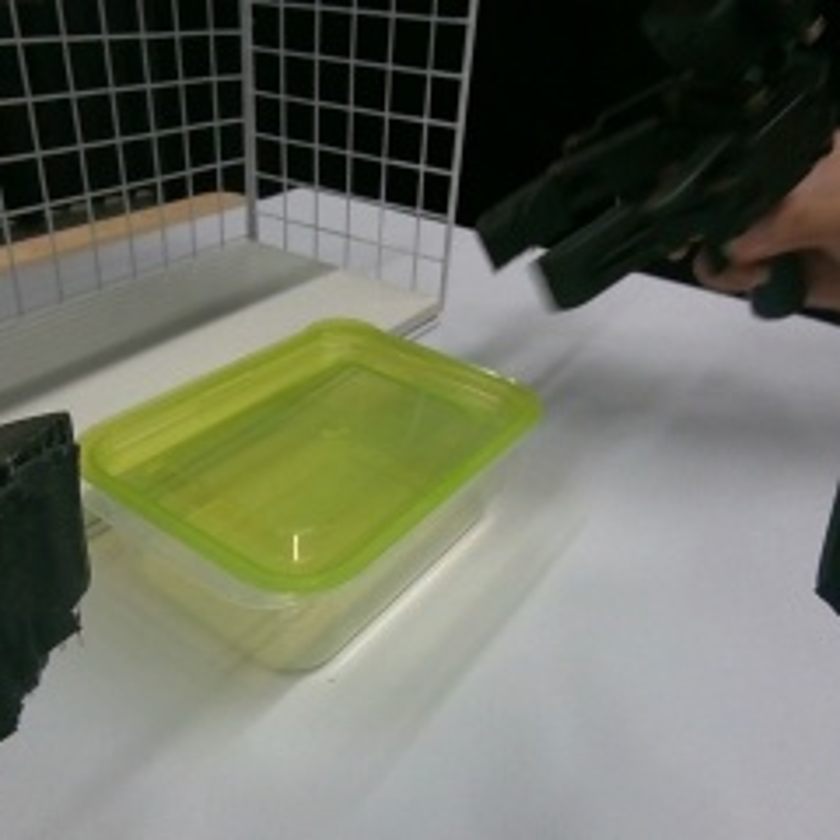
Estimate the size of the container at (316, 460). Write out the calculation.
Real size ~ 14.1 cm
Edges: (164, 590), (420, 346)
Size in the image = sqrt((420 - 164)**2 + (590 - 346)**2) = 354 px
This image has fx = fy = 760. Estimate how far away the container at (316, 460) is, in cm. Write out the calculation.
Depth = focal length * real size / size in the image = 760 * 14.1 / 354 = 30.3 cm
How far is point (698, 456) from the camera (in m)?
0.36
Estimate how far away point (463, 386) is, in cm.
30.6
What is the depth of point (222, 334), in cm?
40.1
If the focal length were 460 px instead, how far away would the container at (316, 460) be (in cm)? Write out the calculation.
Depth = focal length * real size / size in the image = 460 * 14.1 / 354 = 18.3 cm
